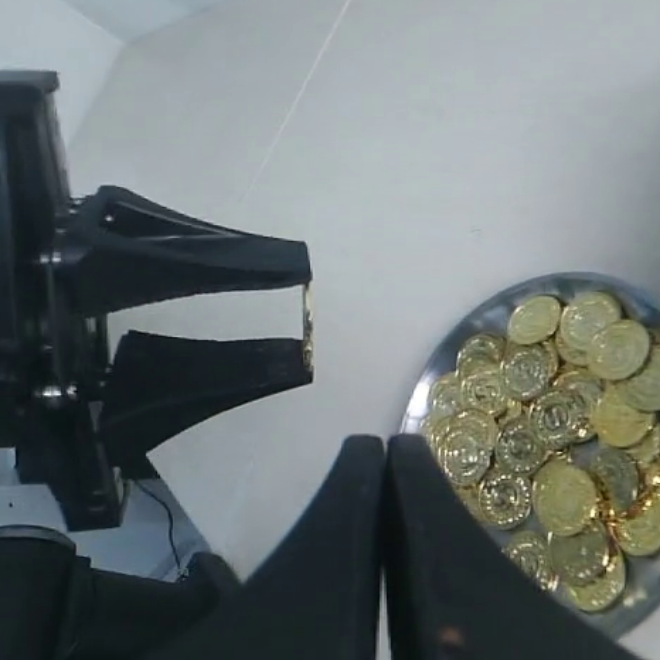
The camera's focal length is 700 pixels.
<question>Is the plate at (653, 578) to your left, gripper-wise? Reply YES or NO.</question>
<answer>NO</answer>
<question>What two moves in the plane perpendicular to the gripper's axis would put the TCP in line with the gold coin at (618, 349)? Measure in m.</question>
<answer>right by 0.125 and down by 0.082</answer>
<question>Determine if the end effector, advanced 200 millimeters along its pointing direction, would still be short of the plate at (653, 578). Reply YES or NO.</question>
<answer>NO</answer>
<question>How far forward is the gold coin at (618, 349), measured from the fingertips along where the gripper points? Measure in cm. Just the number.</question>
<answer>22.6</answer>
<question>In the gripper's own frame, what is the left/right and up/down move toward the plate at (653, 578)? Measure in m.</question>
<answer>right by 0.122 and down by 0.154</answer>
